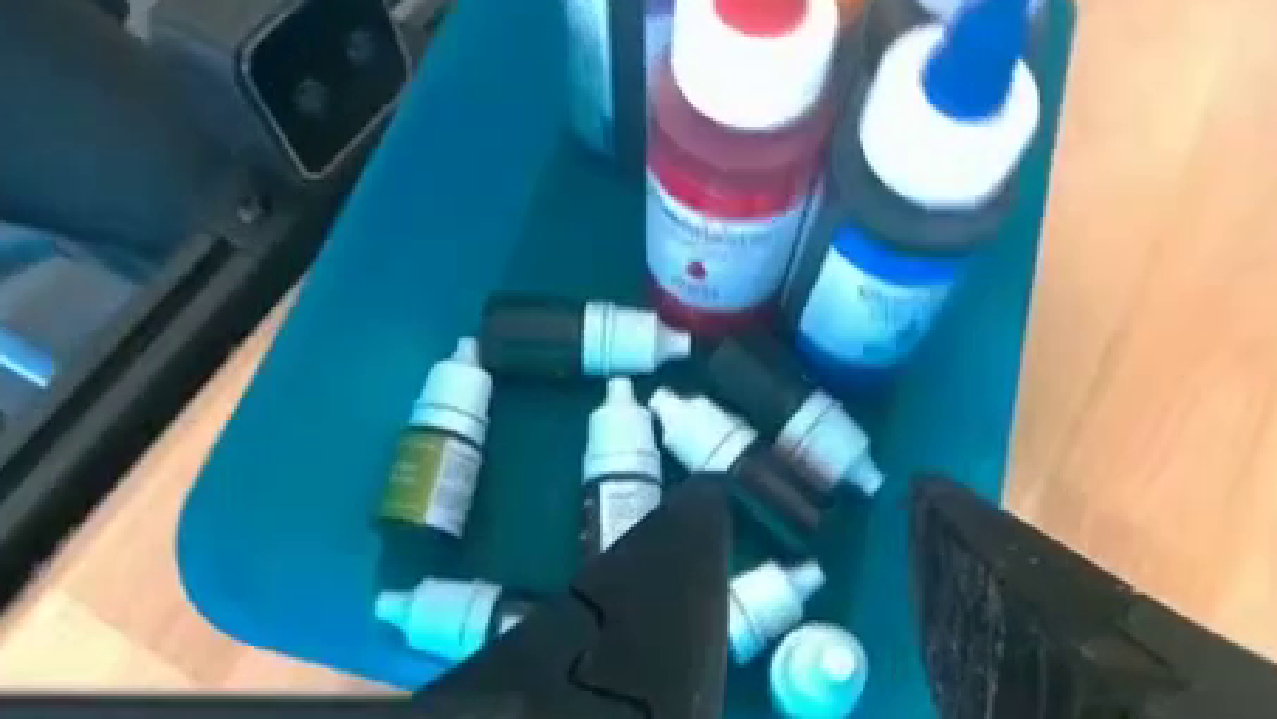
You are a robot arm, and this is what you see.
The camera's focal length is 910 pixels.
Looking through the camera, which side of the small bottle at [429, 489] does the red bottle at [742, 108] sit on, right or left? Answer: right
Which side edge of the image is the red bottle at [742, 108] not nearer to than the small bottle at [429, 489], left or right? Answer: left
